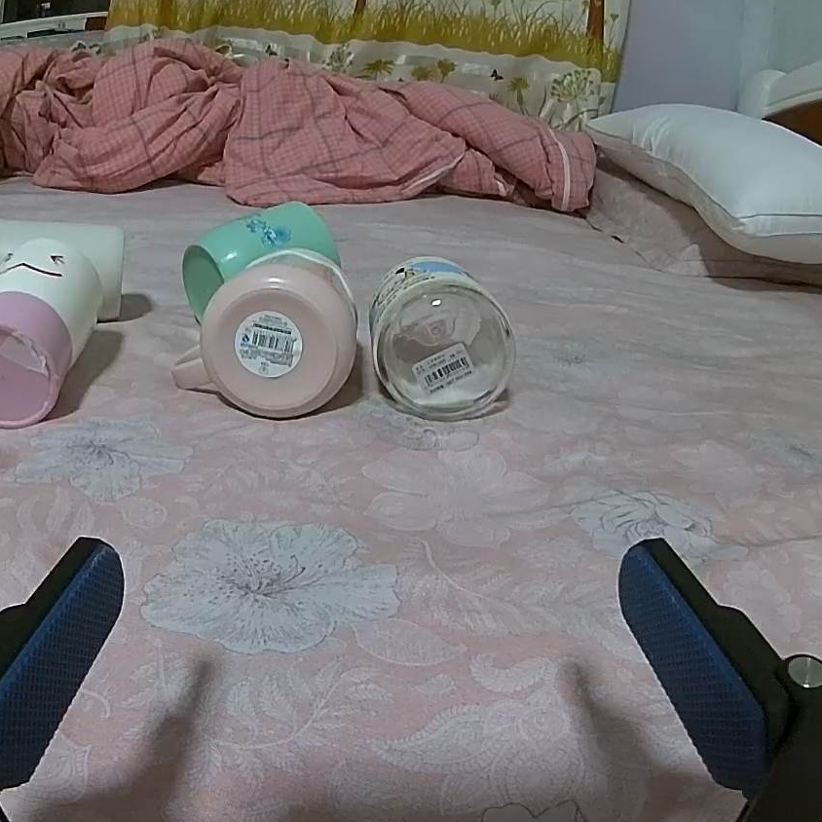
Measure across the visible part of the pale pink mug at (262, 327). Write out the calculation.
Actual size ~ 8.0 cm
Edge pixels: (209, 301), (348, 370)
Size in pixels = sqrt((348 - 209)**2 + (370 - 301)**2) = 155 px
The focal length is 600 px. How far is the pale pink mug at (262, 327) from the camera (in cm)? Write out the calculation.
Depth = focal length * actual size / size in pixels = 600 * 8.0 / 155 = 31.0 cm
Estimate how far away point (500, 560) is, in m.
0.215
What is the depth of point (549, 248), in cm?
79.7
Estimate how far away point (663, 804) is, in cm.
11.2
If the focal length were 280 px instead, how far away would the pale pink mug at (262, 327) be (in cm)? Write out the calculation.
Depth = focal length * actual size / size in pixels = 280 * 8.0 / 155 = 14.5 cm
